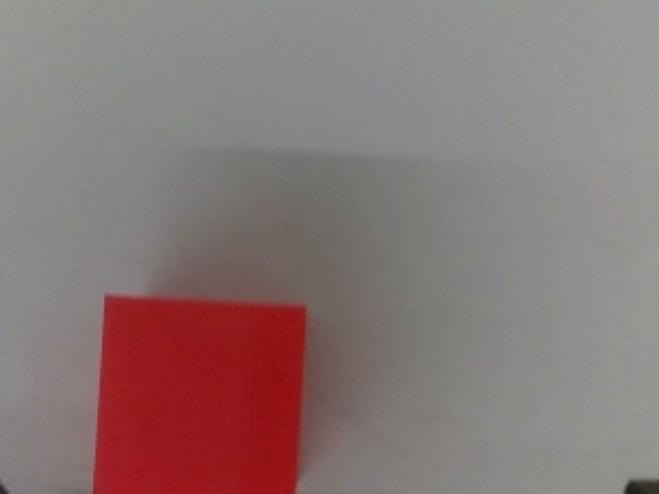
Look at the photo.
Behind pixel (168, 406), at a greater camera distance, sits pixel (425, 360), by 9.8 cm.
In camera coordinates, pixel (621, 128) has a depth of 30.1 cm.
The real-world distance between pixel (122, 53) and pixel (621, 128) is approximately 15.1 cm.
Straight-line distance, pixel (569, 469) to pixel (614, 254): 6.5 cm.
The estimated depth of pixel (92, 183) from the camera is 29.3 cm.
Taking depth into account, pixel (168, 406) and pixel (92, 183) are 11.8 cm apart.
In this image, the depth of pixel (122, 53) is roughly 29.6 cm.
